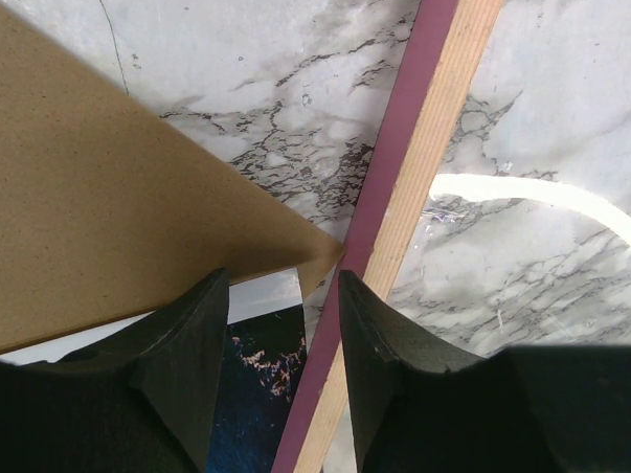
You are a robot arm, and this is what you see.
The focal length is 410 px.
- What's the sideways correction so the jaws line up with the brown backing board @ 99,211?
- left by 0.057 m
- What's the range from the camera to the brown backing board @ 99,211?
- around 0.129 m
